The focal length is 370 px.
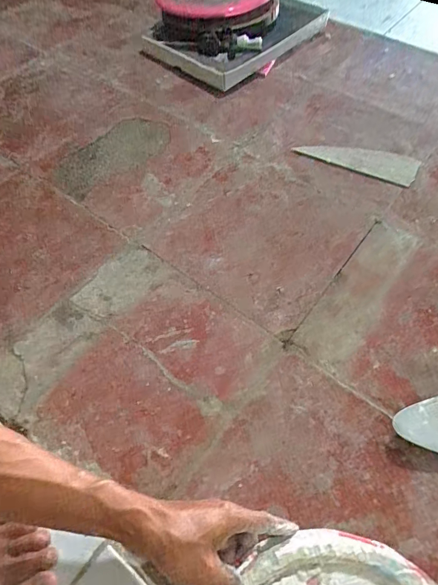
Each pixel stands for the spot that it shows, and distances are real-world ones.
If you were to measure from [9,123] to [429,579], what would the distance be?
1.02 meters

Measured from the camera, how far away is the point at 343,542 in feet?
1.26

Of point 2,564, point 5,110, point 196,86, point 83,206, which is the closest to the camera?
point 2,564

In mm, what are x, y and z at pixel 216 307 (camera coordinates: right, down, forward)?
(-4, 22, 564)

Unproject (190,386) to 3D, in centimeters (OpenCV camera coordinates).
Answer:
(-3.9, 12.6, 50.1)

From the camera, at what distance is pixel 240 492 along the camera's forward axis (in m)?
0.43

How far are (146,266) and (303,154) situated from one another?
40.2cm

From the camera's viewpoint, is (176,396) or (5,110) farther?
(5,110)

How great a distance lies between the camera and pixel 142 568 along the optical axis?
396 millimetres

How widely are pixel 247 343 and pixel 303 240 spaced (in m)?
0.22

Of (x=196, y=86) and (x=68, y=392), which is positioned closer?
(x=68, y=392)

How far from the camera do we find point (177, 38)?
35.28 inches

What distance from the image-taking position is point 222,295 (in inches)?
22.59

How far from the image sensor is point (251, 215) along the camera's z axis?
2.173ft

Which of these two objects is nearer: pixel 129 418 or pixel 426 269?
pixel 129 418

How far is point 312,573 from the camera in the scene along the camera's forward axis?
0.38m

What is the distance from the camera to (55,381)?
50.7 cm

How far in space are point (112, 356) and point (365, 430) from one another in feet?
1.14

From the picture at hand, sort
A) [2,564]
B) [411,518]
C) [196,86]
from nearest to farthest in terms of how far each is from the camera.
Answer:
[2,564], [411,518], [196,86]

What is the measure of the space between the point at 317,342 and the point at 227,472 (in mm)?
213

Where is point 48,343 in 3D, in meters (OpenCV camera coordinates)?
(-0.244, 0.072, 0.536)

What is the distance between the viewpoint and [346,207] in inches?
26.37

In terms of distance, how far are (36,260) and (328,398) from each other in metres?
0.50
